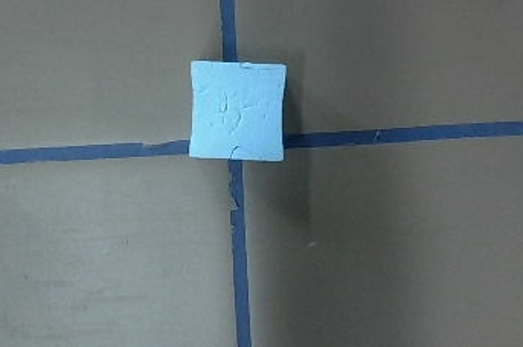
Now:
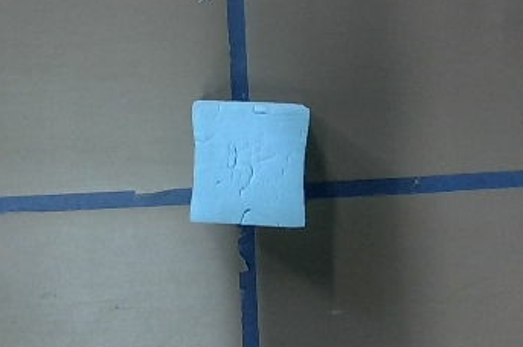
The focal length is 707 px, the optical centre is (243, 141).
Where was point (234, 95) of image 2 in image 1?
[224, 58]
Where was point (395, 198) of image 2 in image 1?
[361, 147]
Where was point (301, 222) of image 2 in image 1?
[279, 157]
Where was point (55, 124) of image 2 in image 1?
[76, 86]
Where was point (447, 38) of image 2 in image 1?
[401, 14]
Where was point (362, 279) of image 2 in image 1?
[333, 216]
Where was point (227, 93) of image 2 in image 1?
[219, 57]
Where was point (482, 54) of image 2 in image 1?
[430, 26]
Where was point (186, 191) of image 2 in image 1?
[185, 141]
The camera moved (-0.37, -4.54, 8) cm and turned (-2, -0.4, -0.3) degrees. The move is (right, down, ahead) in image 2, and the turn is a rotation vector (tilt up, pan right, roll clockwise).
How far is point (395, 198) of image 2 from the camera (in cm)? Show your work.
Same point in image 1: (361, 147)
Lens distortion: small
With the camera's turn undone = (361, 147) rotated by (2, 0.4, 0.3) degrees = (366, 123)
Shift in y = 123 - 198 = -75 px
Pixels from centre = 123 - 141 = -18 px
Depth = (focal length × move down - pixels from centre × move ahead) / shift = (707 × (-4.54) - (-18) × 8) / (-75) = (-3209.78 - (-144)) / (-75) = -3065.78 / (-75) = 40.9 cm
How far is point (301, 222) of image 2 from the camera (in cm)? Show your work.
Same point in image 1: (279, 157)
Lens distortion: small
With the camera's turn undone = (279, 157) rotated by (2, 0.4, 0.3) degrees = (284, 133)
Shift in y = 133 - 222 = -89 px
Pixels from centre = 133 - 141 = -8 px
Depth = (focal length × move down - pixels from centre × move ahead) / shift = (707 × (-4.54) - (-8) × 8) / (-89) = (-3209.78 - (-64)) / (-89) = -3145.78 / (-89) = 35.3 cm
